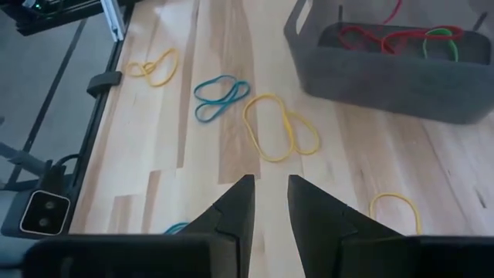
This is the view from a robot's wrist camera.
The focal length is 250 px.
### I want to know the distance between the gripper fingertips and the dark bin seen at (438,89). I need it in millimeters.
Around 183 millimeters.

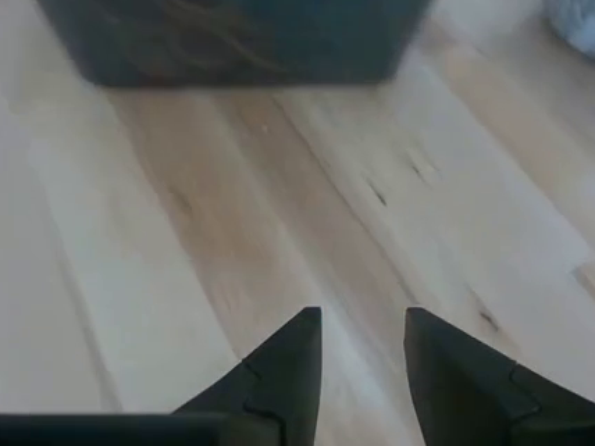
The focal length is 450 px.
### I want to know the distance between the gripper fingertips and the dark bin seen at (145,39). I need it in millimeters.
Around 178 millimeters.

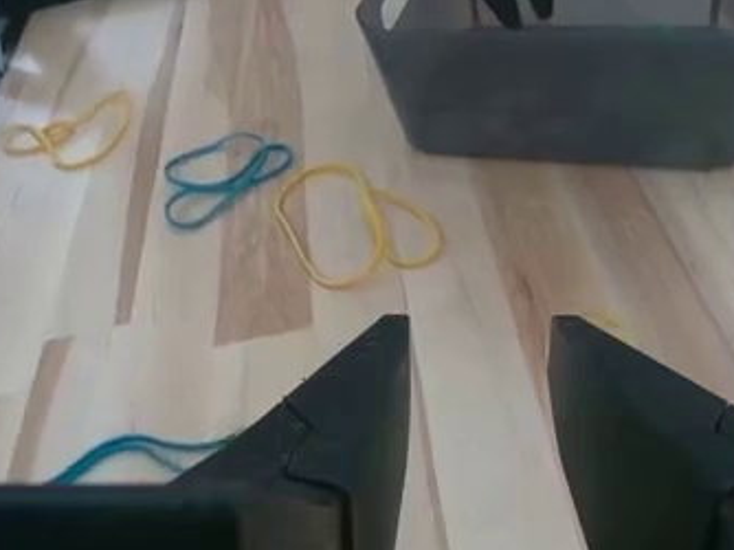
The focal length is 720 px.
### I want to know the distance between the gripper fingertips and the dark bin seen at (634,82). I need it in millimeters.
Around 227 millimeters.

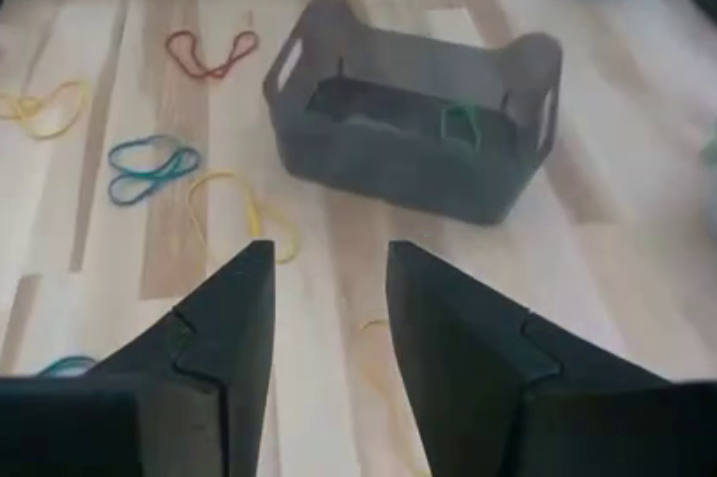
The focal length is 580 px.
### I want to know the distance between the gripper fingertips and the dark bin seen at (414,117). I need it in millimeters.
Around 397 millimeters.

